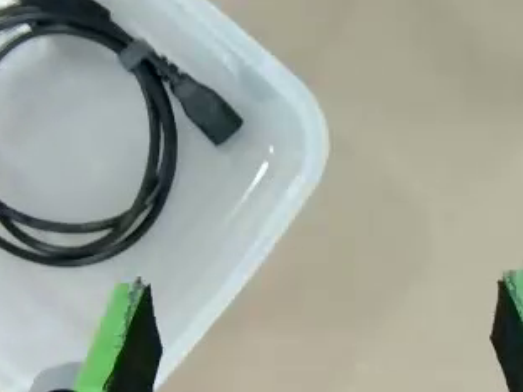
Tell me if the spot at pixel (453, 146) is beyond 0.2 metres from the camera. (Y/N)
Y
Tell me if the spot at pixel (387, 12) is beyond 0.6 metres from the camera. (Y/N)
N
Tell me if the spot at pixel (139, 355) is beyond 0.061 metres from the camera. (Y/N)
Y
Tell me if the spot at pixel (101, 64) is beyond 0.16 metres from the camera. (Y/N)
Y
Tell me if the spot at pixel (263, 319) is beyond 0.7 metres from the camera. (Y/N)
N
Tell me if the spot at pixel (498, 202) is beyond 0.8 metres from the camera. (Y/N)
N
